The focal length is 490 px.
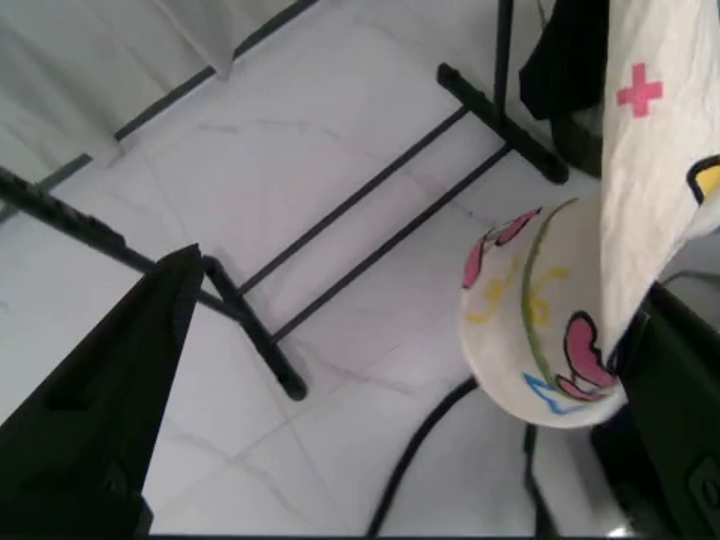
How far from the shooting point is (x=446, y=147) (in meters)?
1.121

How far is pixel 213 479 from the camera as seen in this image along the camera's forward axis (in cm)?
98.4

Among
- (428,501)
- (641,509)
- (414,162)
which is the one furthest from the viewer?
(414,162)

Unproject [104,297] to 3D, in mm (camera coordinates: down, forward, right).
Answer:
(69, 1183, -632)

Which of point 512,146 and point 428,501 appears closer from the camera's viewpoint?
point 428,501

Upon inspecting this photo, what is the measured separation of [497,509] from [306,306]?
1.772 feet

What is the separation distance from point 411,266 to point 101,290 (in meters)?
0.771

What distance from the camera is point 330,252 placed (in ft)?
3.598

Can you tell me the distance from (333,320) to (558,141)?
0.603 metres

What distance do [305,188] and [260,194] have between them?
0.376 ft

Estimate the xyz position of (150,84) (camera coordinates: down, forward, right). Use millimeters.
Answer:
(-494, 1282, -559)

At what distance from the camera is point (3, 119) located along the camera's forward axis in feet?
3.714

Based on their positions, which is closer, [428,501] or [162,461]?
[428,501]

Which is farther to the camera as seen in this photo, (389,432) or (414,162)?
(414,162)

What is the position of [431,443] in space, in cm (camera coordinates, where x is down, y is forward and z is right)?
(33.1, 92.8, 13.5)

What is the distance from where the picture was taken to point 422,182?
1.106m

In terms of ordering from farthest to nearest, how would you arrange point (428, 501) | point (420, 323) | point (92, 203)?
1. point (92, 203)
2. point (420, 323)
3. point (428, 501)

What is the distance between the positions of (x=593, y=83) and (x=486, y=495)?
2.339ft

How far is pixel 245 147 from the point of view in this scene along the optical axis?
124.0 centimetres

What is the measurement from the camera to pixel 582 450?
0.651 metres

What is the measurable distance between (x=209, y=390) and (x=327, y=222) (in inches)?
17.92

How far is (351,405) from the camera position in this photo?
0.979 m

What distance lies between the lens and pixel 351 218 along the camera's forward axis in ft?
3.648
